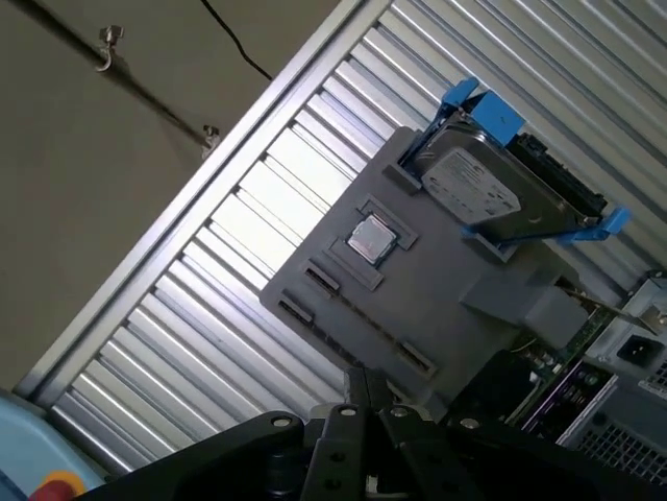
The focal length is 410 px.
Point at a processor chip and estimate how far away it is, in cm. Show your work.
Location: (371, 239)
Edge pixels: (357, 225), (387, 254)
Apparent size = sqrt((387 - 357)**2 + (254 - 225)**2) = 42 px
Real size ~ 3.6 cm
Depth = focal length * real size / apparent size = 410 * 3.6 / 42 = 35.1 cm
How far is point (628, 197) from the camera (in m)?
0.378
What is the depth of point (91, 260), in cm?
109.3
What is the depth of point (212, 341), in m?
0.376
